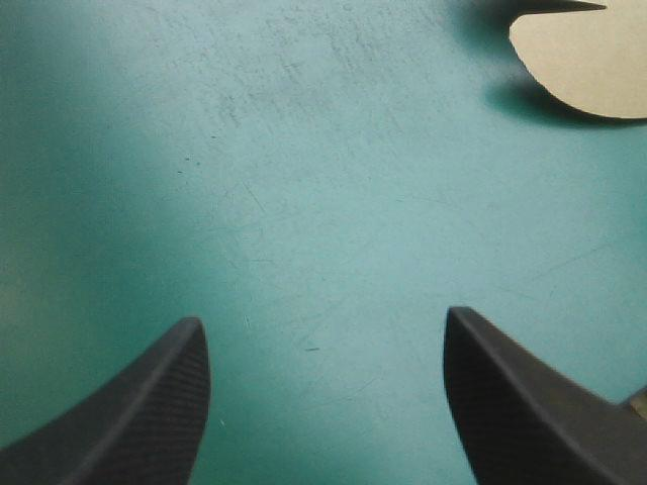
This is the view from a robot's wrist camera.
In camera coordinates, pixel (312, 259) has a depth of 385 mm.
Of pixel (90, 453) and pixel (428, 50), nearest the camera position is pixel (90, 453).
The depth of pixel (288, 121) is 438 mm.
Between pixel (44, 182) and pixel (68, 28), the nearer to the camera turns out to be pixel (44, 182).
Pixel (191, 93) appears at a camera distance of 450 mm.
